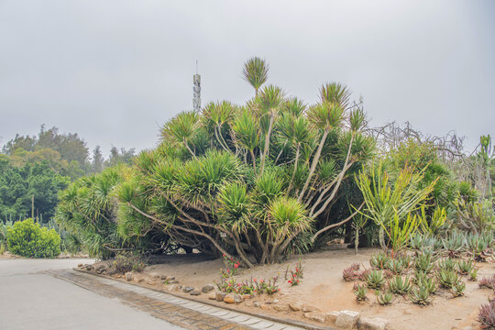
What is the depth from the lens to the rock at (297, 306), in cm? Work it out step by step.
Opposite edges: (288, 305), (304, 305)
Physical span across the line of sight ≈ 26.1 cm
Span in pixels = 304 − 288 = 16 px
Focal length ≈ 330 px
Depth = focal length × physical span / span in pixels = 330 × 26.1 / 16 = 538.3 cm
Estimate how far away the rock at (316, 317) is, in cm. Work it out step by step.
Opposite edges: (304, 313), (325, 319)
Physical span across the line of sight ≈ 33.8 cm
Span in pixels = √((325 − 304)² + (319 − 313)²) = 22 px
Depth = focal length × physical span / span in pixels = 330 × 33.8 / 22 = 507.0 cm
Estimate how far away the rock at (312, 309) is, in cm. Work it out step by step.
Opposite edges: (302, 309), (320, 309)
Physical span across the line of sight ≈ 29.3 cm
Span in pixels = 320 − 302 = 18 px
Depth = focal length × physical span / span in pixels = 330 × 29.3 / 18 = 537.2 cm
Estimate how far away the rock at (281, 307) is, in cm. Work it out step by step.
Opposite edges: (273, 307), (288, 307)
Physical span across the line of sight ≈ 26.9 cm
Span in pixels = 288 − 273 = 15 px
Depth = focal length × physical span / span in pixels = 330 × 26.9 / 15 = 591.8 cm
